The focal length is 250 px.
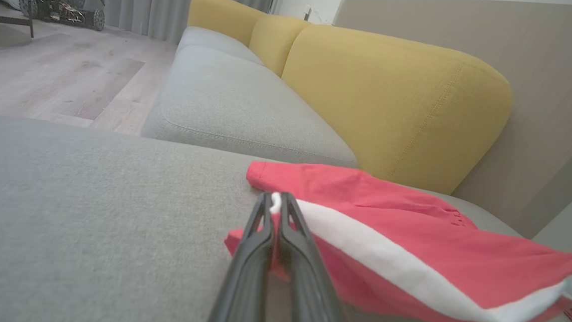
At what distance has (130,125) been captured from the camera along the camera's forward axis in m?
1.060

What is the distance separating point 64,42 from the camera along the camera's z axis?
175.2 centimetres

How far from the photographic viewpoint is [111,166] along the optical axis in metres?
0.258

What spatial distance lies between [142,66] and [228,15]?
105.5 centimetres

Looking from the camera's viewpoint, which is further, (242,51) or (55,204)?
(242,51)

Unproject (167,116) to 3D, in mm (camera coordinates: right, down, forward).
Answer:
(-253, -96, 518)

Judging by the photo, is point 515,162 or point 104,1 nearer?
point 515,162

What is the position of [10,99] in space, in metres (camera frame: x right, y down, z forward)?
(-1.122, -0.256, 0.911)

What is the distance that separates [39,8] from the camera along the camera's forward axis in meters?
2.059

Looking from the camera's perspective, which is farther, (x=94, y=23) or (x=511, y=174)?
(x=94, y=23)

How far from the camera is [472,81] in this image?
1.931ft

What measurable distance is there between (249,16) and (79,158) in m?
2.639

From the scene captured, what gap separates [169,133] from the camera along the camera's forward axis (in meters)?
0.495

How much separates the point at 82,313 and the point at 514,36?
43.30 inches

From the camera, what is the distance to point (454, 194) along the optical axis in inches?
31.14

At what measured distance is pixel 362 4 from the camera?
1478 millimetres

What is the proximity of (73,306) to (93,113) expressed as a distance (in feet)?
3.953
